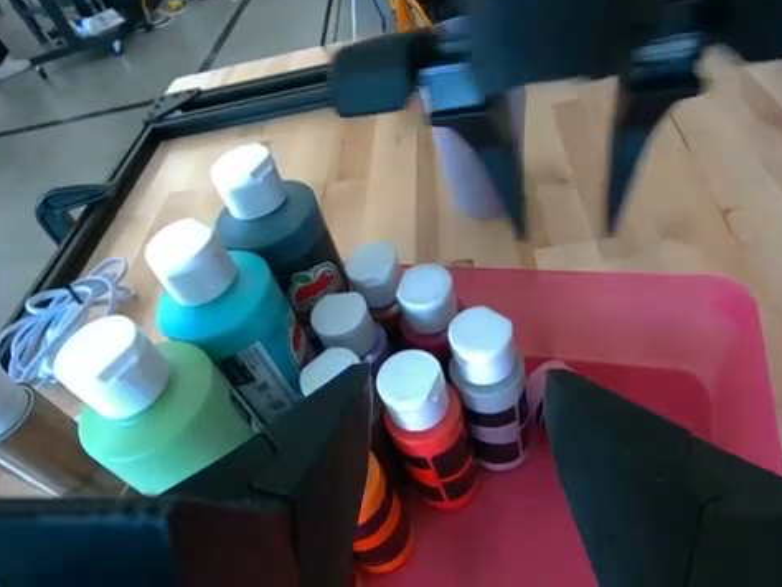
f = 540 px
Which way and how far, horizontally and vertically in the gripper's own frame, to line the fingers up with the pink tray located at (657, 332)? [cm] Right 12.3 cm, down 6.2 cm
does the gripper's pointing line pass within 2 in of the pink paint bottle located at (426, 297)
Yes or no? Yes
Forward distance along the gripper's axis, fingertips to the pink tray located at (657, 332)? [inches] 6.6 in
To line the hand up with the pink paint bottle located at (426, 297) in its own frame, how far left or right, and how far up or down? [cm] Left 0.3 cm, down 2.8 cm
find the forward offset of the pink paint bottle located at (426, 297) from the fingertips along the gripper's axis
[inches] 5.1 in
